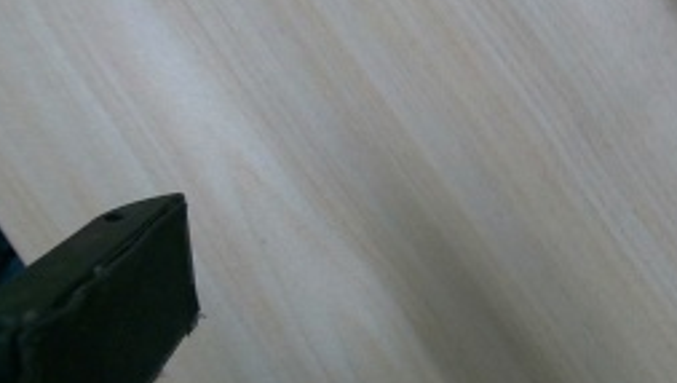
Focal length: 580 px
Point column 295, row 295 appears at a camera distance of 16.1 centimeters.
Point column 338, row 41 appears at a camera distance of 15.6 centimeters.
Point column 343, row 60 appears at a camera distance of 15.6 centimeters.
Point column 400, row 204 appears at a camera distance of 15.4 centimeters.
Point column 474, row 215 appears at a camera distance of 15.1 centimeters.
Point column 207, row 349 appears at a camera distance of 16.6 centimeters.
